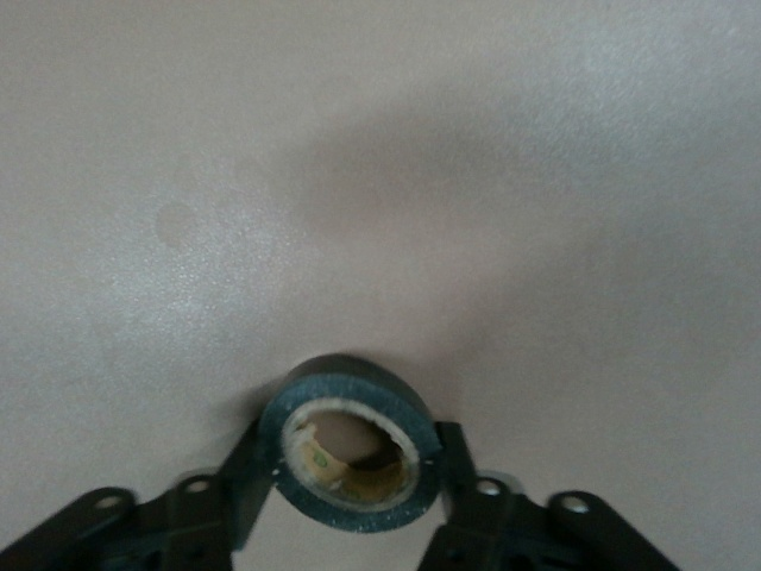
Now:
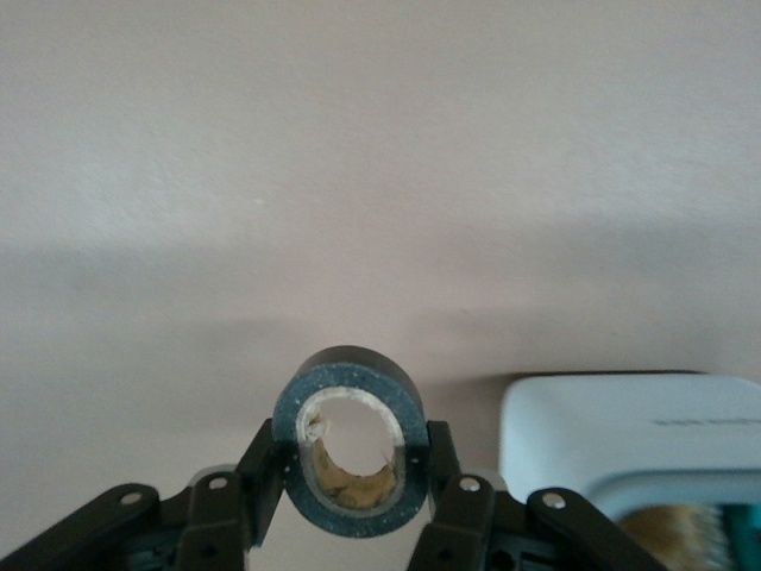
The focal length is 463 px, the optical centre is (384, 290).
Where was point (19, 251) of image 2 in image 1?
[539, 260]
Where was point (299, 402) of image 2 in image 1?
moved
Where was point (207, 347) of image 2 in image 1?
out of view
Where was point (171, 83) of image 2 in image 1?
out of view
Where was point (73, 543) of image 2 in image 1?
on the gripper
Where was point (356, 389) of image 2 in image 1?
moved
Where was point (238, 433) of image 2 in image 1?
out of view
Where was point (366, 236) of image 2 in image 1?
out of view
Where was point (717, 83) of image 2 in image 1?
out of view
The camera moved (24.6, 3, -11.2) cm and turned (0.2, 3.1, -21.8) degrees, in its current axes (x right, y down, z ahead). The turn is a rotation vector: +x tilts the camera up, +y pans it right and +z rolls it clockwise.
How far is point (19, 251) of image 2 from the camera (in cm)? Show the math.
In image 1: (539, 260)
Lens distortion: small
With the camera's turn undone = (539, 260) rotated by (-0.2, -3.1, 21.8) degrees = (512, 316)
Shift in x = 512 − 19 = 493 px
Pixels from centre = 512 − 384 = 128 px
Depth = (focal length × move right − pixels from centre × move ahead) / shift = (463 × 24.6 − 128 × (-11.2)) / 493 = (11389.8 − (-1433.6)) / 493 = 12823.4 / 493 = 26.0 cm
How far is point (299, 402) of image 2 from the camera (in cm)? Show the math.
In image 1: it moved, so can't triangulate
Estimated depth ≈ 14.2 cm
